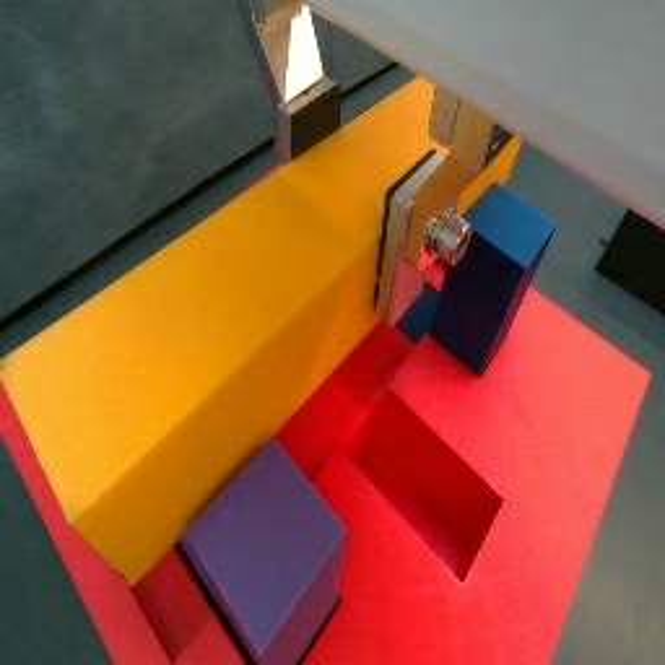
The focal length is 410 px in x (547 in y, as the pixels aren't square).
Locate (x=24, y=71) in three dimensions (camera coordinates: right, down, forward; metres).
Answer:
(-0.202, -0.134, 0.272)

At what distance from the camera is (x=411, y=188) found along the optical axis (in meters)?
0.108

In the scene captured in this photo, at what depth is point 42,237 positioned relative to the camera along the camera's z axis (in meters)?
0.278

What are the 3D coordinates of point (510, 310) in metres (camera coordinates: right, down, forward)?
(0.081, -0.008, 0.176)

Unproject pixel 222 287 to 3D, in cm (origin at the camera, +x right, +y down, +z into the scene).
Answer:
(-2.6, -0.9, 10.4)

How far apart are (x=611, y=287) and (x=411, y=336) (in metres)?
0.196

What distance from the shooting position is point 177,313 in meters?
0.099

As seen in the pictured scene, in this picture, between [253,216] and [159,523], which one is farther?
[253,216]

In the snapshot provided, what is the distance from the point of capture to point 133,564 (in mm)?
97

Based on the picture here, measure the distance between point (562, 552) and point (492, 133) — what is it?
5.15 inches

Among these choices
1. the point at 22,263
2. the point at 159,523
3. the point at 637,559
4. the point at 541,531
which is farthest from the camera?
the point at 22,263

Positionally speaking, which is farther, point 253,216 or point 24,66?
point 24,66

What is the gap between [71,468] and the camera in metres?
0.078

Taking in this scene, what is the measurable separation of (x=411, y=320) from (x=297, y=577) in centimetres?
14.9

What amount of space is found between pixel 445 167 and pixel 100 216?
0.914ft

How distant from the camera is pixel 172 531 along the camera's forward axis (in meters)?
0.104

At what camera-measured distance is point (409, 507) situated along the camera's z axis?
0.702ft

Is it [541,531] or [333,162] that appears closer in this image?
[333,162]

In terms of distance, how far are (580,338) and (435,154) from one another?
0.477 feet

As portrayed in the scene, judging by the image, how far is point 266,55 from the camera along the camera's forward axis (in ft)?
0.385

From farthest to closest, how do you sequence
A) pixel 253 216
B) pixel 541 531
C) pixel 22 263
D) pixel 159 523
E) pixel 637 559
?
pixel 22 263, pixel 637 559, pixel 541 531, pixel 253 216, pixel 159 523

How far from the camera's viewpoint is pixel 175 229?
0.324 metres
